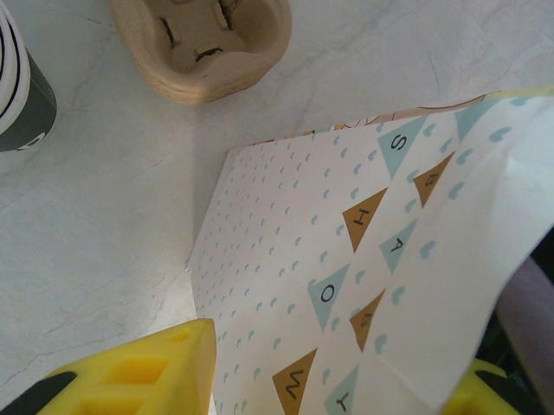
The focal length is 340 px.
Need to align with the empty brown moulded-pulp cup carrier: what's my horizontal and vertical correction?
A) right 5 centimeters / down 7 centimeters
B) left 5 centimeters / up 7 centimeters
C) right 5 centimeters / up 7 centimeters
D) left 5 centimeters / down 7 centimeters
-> B
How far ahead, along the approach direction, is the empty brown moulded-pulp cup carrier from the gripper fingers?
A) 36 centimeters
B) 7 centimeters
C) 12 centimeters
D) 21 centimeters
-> D
